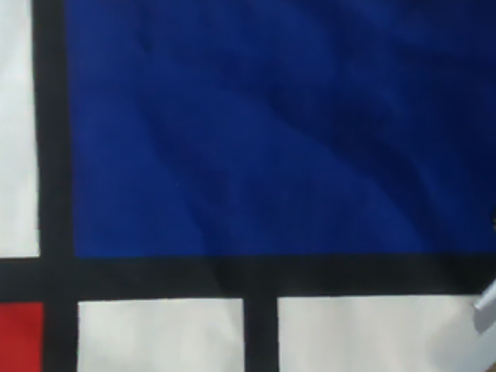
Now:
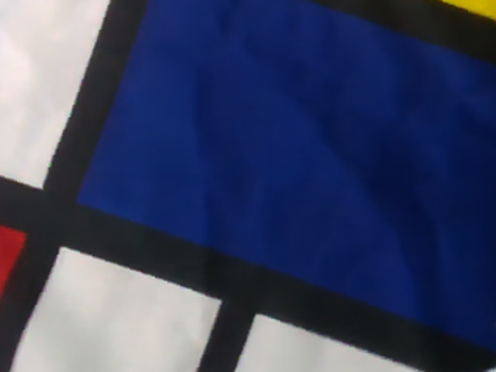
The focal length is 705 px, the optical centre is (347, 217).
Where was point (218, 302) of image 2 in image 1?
[239, 301]
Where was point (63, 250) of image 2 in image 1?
[82, 305]
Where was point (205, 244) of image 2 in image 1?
[207, 252]
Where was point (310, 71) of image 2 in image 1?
[243, 57]
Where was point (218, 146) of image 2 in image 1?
[184, 158]
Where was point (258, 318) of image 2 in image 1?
[281, 301]
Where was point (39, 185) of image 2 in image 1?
[35, 253]
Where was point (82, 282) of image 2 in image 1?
[109, 326]
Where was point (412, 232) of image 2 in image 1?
[391, 172]
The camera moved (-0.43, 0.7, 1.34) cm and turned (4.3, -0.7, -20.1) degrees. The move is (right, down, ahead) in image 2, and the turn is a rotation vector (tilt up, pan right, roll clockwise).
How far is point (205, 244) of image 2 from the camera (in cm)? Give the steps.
Same point in image 1: (207, 252)
Lens distortion: small
Corrected for the turn = (207, 252) rotated by (-4.3, 0.7, 20.1) degrees = (203, 255)
Parallax in y = 255 − 244 = 11 px
Pixels from centre = 255 − 217 = 38 px
Depth = (focal length × move down − pixels from centre × move ahead) ÷ parallax = (705 × 0.7 − 38 × 1.34) ÷ 11 = (493.5 − 50.92) ÷ 11 = 442.58 ÷ 11 = 40.2 cm
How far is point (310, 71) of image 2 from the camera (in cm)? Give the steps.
Same point in image 1: (243, 57)
Lens distortion: small
Corrected for the turn = (243, 57) rotated by (-4.3, 0.7, 20.1) degrees = (304, 87)
Parallax in y = 87 − 71 = 16 px
Pixels from centre = 87 − 217 = -130 px
Depth = (focal length × move down − pixels from centre × move ahead) ÷ parallax = (705 × 0.7 − (-130) × 1.34) ÷ 16 = (493.5 − (-174.2)) ÷ 16 = 667.7 ÷ 16 = 41.7 cm
